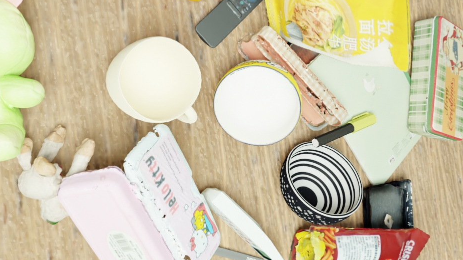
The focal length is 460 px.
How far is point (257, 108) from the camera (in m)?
0.593
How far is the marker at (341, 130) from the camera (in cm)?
69.2
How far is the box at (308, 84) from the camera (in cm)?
66.2
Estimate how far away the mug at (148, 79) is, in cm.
55.6
